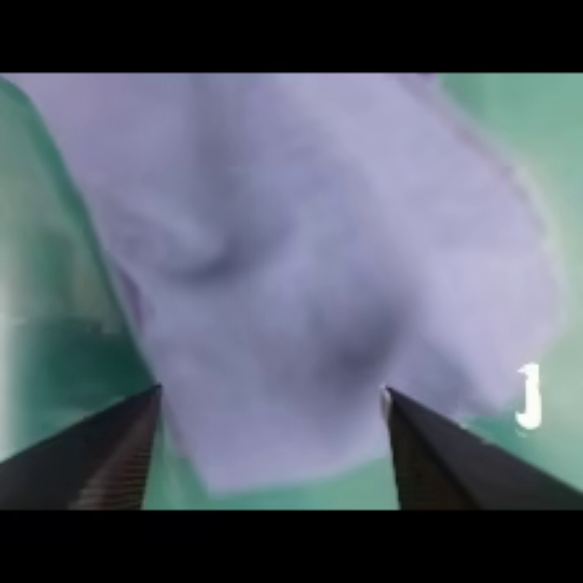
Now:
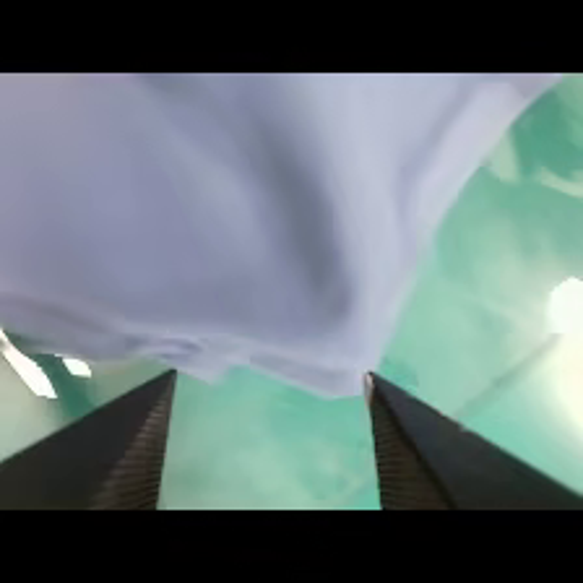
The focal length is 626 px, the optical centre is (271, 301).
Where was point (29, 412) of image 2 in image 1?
out of view
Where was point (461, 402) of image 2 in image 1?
out of view
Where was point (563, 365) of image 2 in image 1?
out of view
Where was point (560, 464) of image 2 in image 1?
out of view
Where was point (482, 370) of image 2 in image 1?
out of view
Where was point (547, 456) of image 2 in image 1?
out of view
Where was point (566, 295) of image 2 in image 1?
out of view
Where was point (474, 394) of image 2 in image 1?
out of view
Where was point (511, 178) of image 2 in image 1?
out of view
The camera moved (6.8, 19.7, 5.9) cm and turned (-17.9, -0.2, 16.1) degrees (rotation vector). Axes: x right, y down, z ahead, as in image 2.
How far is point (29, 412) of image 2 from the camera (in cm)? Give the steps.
Same point in image 1: out of view, so can't triangulate
Depth by eye ≈ 29.6 cm
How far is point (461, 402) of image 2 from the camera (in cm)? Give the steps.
Same point in image 1: out of view, so can't triangulate
Depth by eye ≈ 39.8 cm
